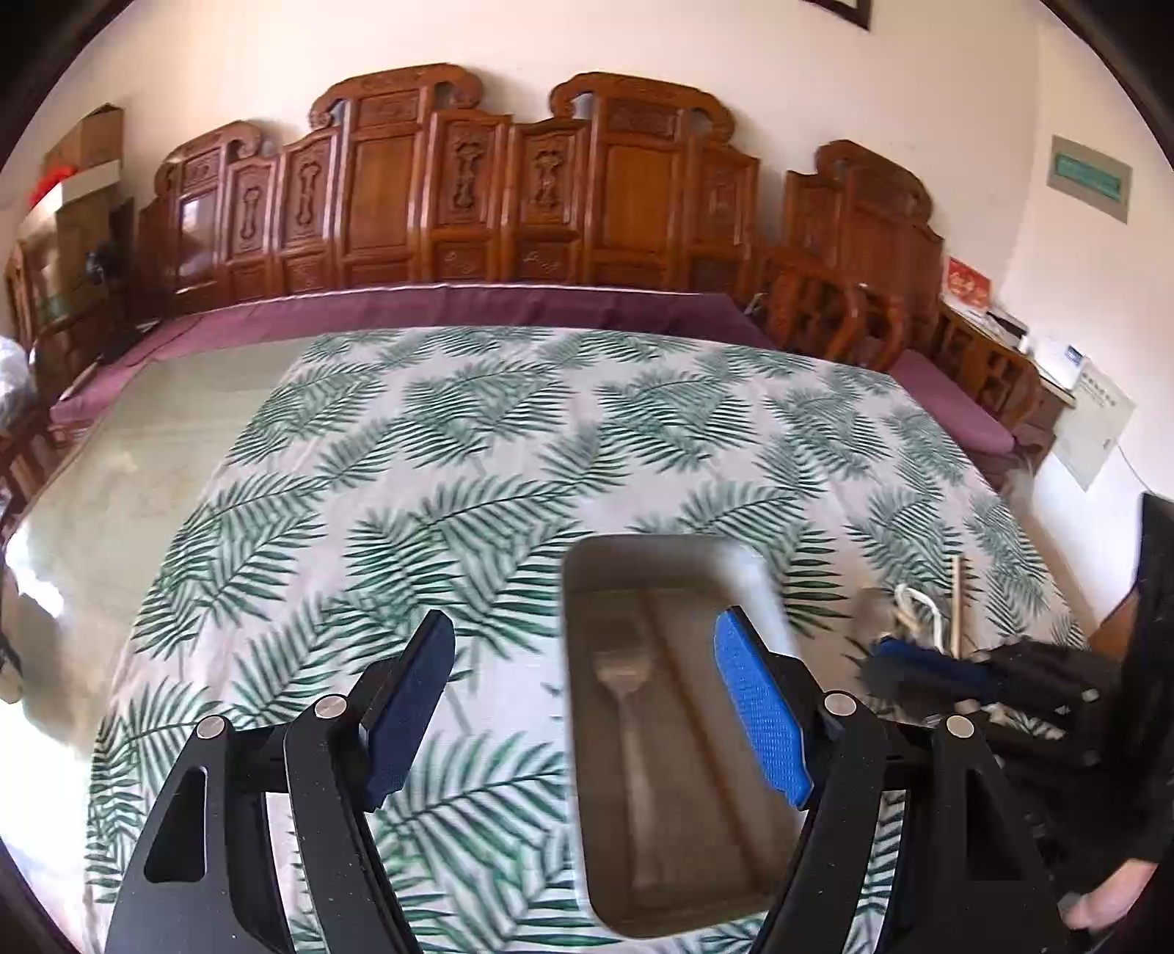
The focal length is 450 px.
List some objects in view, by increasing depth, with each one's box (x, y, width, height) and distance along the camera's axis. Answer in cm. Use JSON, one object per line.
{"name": "fork", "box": [593, 638, 67, 257], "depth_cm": 24.9}
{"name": "white cable", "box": [894, 583, 54, 72], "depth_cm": 29.4}
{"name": "purple seat cushion", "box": [889, 349, 126, 106], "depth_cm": 90.5}
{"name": "carved wooden sofa", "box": [136, 64, 623, 252], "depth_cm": 91.5}
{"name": "purple seat cushion", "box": [51, 285, 722, 140], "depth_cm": 101.7}
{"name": "carved wooden armchair", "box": [784, 140, 158, 231], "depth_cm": 102.8}
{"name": "carved wooden sofa", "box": [767, 141, 275, 325], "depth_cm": 110.4}

